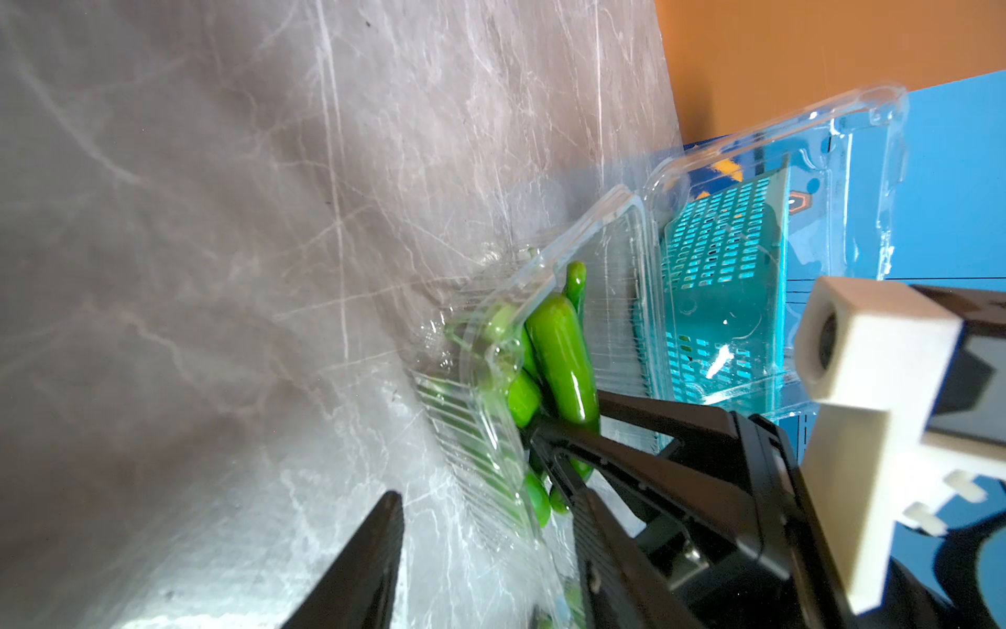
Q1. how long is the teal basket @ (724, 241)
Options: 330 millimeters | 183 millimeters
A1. 183 millimeters

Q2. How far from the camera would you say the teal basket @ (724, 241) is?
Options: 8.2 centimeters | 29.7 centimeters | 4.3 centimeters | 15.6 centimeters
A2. 29.7 centimeters

